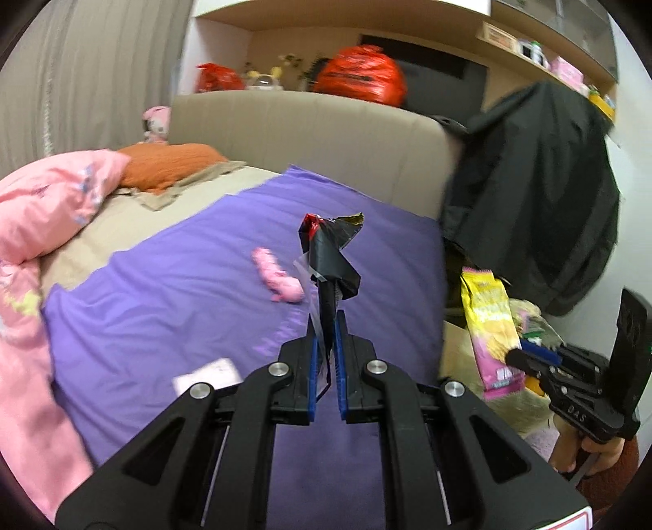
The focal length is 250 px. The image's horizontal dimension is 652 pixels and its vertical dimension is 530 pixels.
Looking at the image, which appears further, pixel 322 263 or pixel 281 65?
pixel 281 65

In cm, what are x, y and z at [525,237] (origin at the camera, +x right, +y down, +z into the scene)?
(58.7, -6.7, 54.6)

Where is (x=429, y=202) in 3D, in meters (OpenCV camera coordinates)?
(0.366, -0.197, 0.786)

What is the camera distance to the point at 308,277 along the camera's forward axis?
0.108 meters

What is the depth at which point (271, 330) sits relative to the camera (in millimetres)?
337

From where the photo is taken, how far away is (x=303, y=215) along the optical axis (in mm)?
637

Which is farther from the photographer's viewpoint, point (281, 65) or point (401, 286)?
point (281, 65)

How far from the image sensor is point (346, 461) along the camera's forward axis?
7.89 inches

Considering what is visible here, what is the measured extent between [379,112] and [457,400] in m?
0.880

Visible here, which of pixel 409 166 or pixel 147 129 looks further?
pixel 147 129

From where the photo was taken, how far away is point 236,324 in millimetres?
333

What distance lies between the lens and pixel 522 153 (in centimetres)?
47.2

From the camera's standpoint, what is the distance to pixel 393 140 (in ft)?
2.459

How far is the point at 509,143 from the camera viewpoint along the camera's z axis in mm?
505

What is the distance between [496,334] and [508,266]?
57.1 cm

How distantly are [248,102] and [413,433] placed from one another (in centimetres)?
114.7

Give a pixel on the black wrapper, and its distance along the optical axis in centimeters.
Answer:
[330,253], 11.1 centimeters

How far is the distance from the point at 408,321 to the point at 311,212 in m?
0.396

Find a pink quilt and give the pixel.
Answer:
[44,191]

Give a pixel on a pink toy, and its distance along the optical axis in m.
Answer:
(276, 281), 0.393 m

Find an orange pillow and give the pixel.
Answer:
(170, 163)
